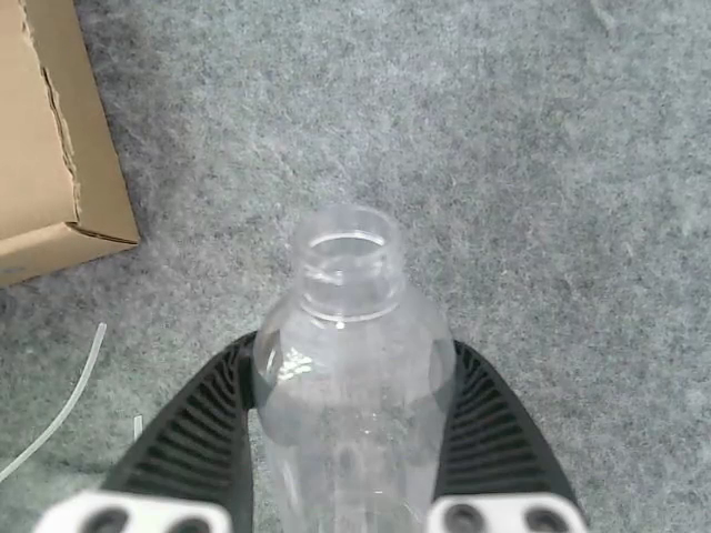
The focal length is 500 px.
### Depth reading at the point at column 254, row 108? Give it in centimetres.
21.9 cm.

### Work out how far the cardboard box at column 44, row 146 is from the camera's viewpoint. Give it in centimetres.
21.9 cm.

### What's the 3D distance the point at column 627, row 164 to the cardboard box at column 44, row 146? Give it in centimetres.
25.4 cm.

